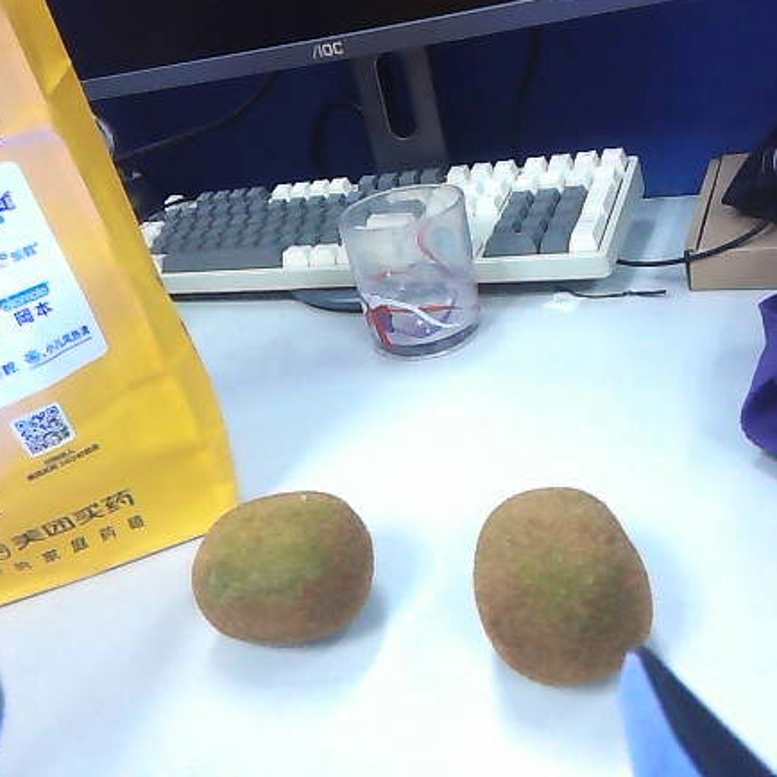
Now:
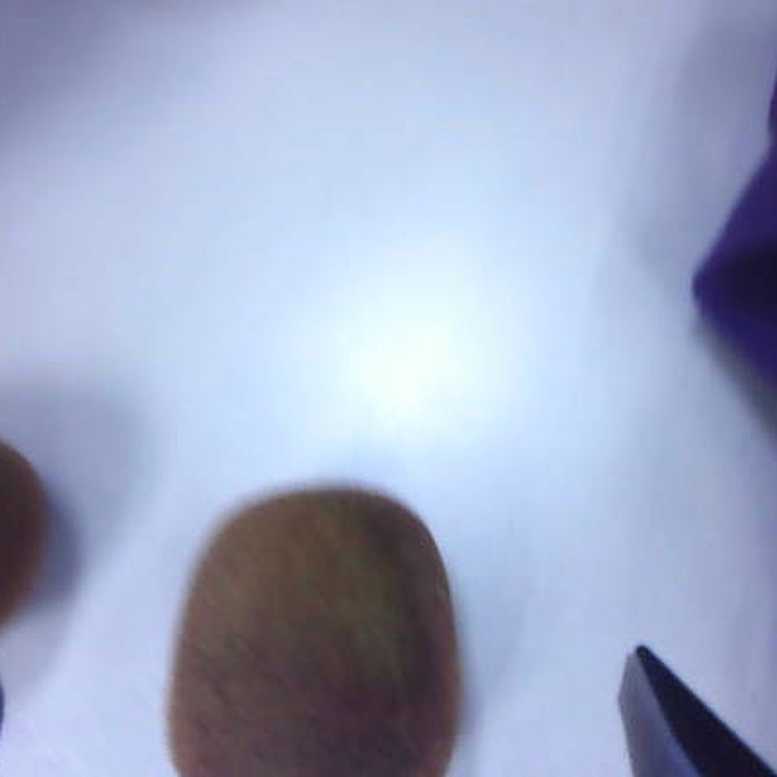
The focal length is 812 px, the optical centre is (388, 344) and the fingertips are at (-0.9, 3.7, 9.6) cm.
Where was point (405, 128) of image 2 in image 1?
[548, 384]
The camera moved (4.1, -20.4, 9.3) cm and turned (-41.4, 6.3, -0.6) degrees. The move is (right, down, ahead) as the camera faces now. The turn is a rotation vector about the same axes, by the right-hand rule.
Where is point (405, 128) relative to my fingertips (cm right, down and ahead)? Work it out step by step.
Match in image 1: (548, 384)
Lens distortion: small
Corrected for the turn = (548, 384) rotated by (41.4, -6.3, 0.6) degrees = (486, -296)
Disparity in y = -296 - 128 = -424 px
Pixels from centre = -296 - 344 = -640 px
Depth = (focal length * move down - pixels from centre * move ahead) / disparity = (812 * (-20.4) - (-640) * 9.3) / (-424) = (-16564.8 - (-5952)) / (-424) = -10612.8 / (-424) = 25.0 cm
Right of the camera = (x - centre x) * depth / focal length = (405 - 388) * 25.0 / 812 = 0.5 cm
Down from the camera = (y - centre y) * depth / focal length = (128 - 344) * 25.0 / 812 = -6.7 cm
From the fingertips = (right, down, depth) - fingertips = (0.5, -6.7, 25.0) - (-0.9, 3.7, 9.6) = (1.4, -10.4, 15.4) cm
Is that point where the fingertips would close? no
